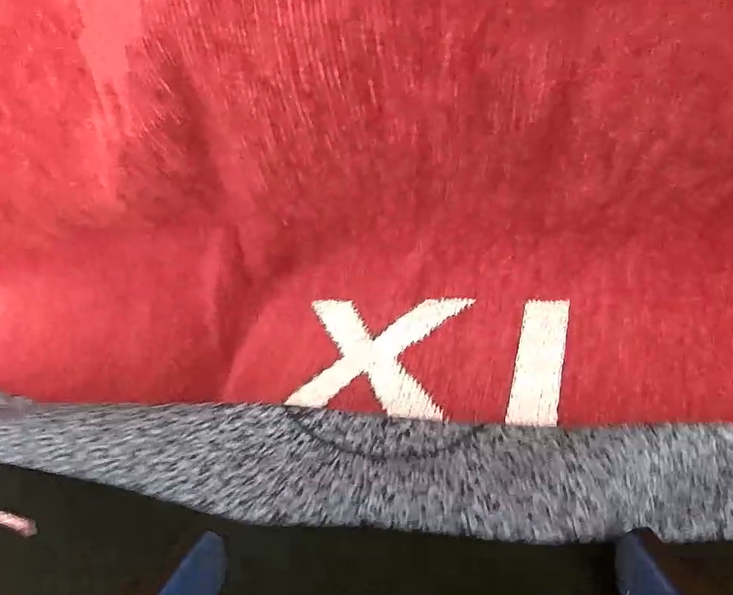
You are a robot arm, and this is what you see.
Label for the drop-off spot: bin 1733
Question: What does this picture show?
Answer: It shows a close-up of red cloth with pale lettering above a strip of grey material and a dark area.

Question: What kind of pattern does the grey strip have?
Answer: Speckled, in light and dark grey

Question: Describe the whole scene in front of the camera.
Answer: A piece of red fabric with pale lettering fills most of the view, with a speckled grey band of material along its lower edge. Below that is a very dark area, where two bluish tips poke in at the bottom and a small pinkish bit shows at the left.

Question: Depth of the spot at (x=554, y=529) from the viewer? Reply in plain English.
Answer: The camera is 0.115 metres from the spot at (x=554, y=529).

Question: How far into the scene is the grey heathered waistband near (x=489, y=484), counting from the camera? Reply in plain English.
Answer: 0.128 metres from the camera.

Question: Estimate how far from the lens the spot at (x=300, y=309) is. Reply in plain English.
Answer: Looks like 0.190 metres.

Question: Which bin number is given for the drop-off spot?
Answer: The drop-off spot is bin 1733.

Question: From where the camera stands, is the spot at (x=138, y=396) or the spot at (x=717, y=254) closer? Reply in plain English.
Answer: The spot at (x=717, y=254) is the nearer one.

